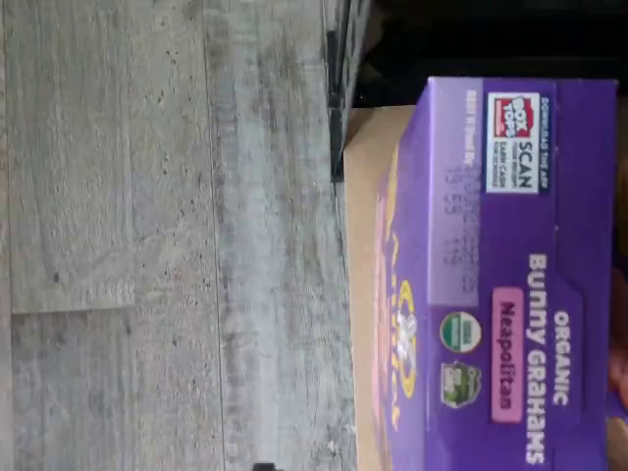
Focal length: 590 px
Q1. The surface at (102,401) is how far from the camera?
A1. 16.0 in

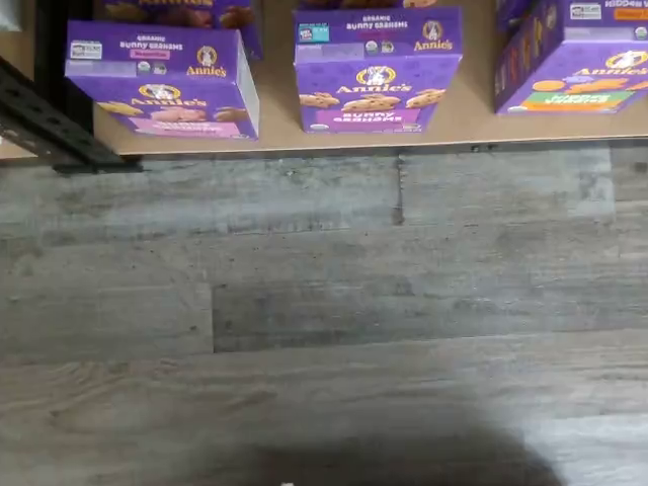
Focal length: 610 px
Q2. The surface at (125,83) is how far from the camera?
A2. 20.0 in

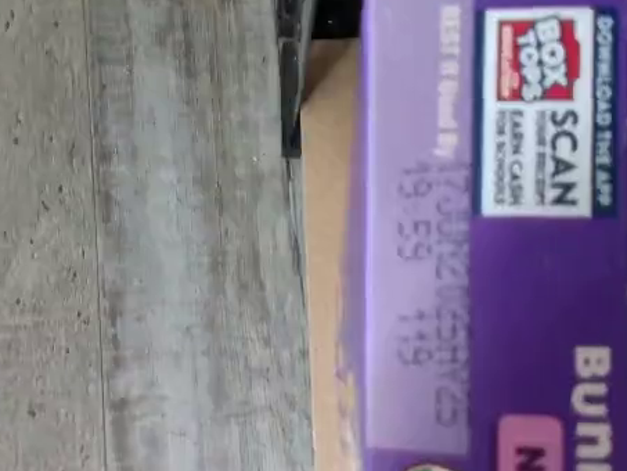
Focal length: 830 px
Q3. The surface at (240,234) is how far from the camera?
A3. 14.6 in

